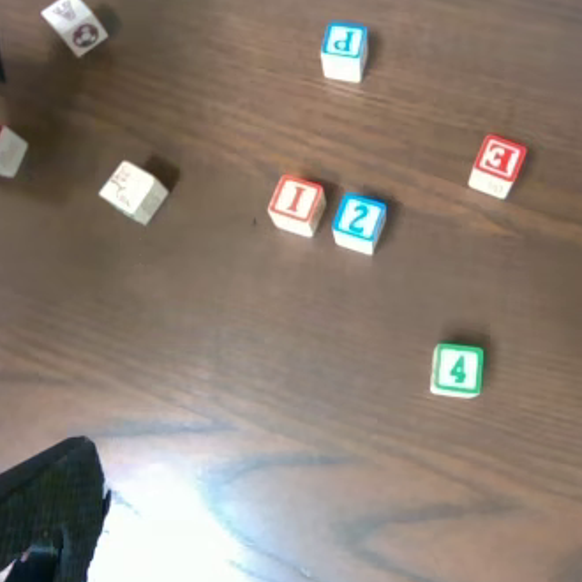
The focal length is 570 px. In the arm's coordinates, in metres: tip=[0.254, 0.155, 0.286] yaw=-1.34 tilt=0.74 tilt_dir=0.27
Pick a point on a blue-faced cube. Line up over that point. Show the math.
Blue-faced cube: pixel (360, 221)
Spot straight below the gripper: (388, 460)
Offset right in the image: about -0.019 m
Offset up in the image: about 0.156 m
Image right, in the arm's axes = (cos(yaw), sin(yaw)) = (cos(-1.34), sin(-1.34)) = (0.229, -0.973)
Image up, in the arm's axes = (-sin(yaw), cos(yaw)) = (0.973, 0.229)
Move = offset right * image right + offset up * image up = -0.019 * (0.229, -0.973) + 0.156 * (0.973, 0.229) = (0.147, 0.054) m
Target = tip + move = (0.254, 0.155) + (0.147, 0.054) = (0.401, 0.209) m
Length of the move = sqrt(0.147^2 + 0.054^2) = 0.157 m
Lined up before moving (within 0.02 m)? 0.157 >= 0.02, so no
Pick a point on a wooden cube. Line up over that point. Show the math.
Wooden cube: pixel (133, 191)
Spot straight below the gripper: (388, 460)
Offset right in the image: about -0.179 m
Offset up in the image: about 0.179 m
Image right, in the arm's axes = (cos(yaw), sin(yaw)) = (cos(-1.34), sin(-1.34)) = (0.229, -0.973)
Image up, in the arm's axes = (-sin(yaw), cos(yaw)) = (0.973, 0.229)
Move = offset right * image right + offset up * image up = -0.179 * (0.229, -0.973) + 0.179 * (0.973, 0.229) = (0.133, 0.215) m
Target = tip + move = (0.254, 0.155) + (0.133, 0.215) = (0.387, 0.370) m
Length of the move = sqrt(0.133^2 + 0.215^2) = 0.253 m
Lined up before moving (within 0.02 m)? 0.253 >= 0.02, so no
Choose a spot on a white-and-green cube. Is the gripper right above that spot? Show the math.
White-and-green cube: pixel (457, 360)
Spot straight below the gripper: (388, 460)
Offset right in the image: about 0.044 m
Offset up in the image: about 0.062 m
Image right, in the arm's axes = (cos(yaw), sin(yaw)) = (cos(-1.34), sin(-1.34)) = (0.229, -0.973)
Image up, in the arm's axes = (-sin(yaw), cos(yaw)) = (0.973, 0.229)
Move = offset right * image right + offset up * image up = 0.044 * (0.229, -0.973) + 0.062 * (0.973, 0.229) = (0.070, -0.029) m
Target = tip + move = (0.254, 0.155) + (0.070, -0.029) = (0.324, 0.126) m
Length of the move = sqrt(0.070^2 + (-0.029)^2) = 0.076 m
Lined up (within 0.02 m)? 0.076 >= 0.02, so no
